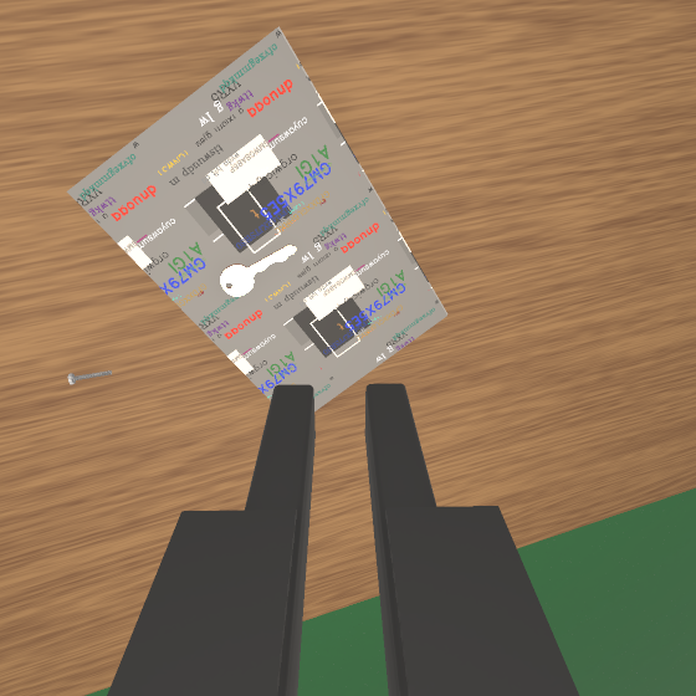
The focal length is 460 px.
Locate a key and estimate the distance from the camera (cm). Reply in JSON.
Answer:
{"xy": [246, 275], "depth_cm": 28.9}

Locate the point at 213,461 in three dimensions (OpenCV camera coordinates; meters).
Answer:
(-0.107, 0.090, 0.367)

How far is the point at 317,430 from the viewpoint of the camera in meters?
0.380

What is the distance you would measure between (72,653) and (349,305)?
0.404 m

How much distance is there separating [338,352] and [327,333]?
0.018m

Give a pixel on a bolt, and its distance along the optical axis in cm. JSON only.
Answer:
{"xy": [73, 378], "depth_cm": 30.5}

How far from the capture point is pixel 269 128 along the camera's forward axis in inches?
10.23

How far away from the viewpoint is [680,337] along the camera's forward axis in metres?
0.444

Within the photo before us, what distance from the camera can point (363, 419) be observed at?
388 millimetres

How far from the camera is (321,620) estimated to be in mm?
1731

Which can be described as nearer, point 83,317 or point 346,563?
point 83,317

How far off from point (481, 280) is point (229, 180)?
200 mm

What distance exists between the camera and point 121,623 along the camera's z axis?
415mm

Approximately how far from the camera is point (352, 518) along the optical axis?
1.425ft

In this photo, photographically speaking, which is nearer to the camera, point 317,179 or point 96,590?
point 317,179

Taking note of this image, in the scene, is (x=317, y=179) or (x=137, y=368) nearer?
(x=317, y=179)

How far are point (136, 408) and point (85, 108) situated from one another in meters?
0.190

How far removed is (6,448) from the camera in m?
0.319

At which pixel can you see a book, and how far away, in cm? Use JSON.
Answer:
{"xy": [252, 203], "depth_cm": 27.5}

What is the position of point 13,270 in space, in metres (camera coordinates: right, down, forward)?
(-0.198, -0.046, 0.273)
